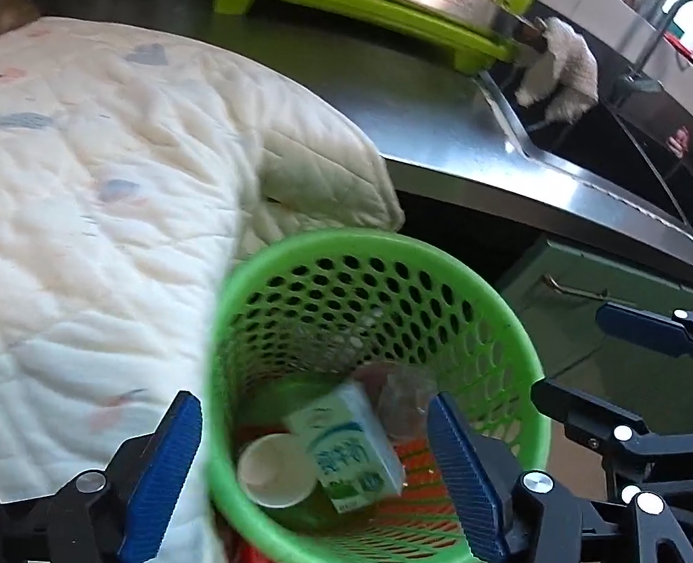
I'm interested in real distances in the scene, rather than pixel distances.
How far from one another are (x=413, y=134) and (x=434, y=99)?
90mm

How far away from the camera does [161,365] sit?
159 millimetres

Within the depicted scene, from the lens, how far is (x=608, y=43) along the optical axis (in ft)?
2.198

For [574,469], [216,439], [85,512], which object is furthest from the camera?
[574,469]

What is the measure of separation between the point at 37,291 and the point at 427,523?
0.326 m

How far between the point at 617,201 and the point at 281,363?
0.445m

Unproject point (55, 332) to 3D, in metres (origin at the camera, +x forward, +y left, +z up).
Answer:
(0.147, 0.125, -0.022)

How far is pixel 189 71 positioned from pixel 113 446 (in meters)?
0.273

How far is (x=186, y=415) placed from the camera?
9.8cm

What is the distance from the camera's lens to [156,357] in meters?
0.160

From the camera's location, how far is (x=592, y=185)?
0.420 metres

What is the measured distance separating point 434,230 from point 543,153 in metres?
0.159

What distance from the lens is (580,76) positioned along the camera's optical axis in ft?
1.277

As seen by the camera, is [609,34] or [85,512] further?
[609,34]

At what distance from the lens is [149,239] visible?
188mm

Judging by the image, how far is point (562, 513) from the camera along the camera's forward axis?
0.063m

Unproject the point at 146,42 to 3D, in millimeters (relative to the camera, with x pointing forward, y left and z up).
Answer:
(294, 172, 214)

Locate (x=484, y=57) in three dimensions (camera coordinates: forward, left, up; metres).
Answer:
(0.444, -0.176, 0.276)

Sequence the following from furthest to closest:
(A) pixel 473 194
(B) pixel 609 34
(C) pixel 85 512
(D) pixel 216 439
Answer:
1. (B) pixel 609 34
2. (A) pixel 473 194
3. (D) pixel 216 439
4. (C) pixel 85 512

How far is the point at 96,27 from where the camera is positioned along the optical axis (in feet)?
0.977

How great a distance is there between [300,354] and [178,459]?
0.358 m

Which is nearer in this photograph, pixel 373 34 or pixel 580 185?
pixel 580 185

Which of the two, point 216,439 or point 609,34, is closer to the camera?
point 216,439
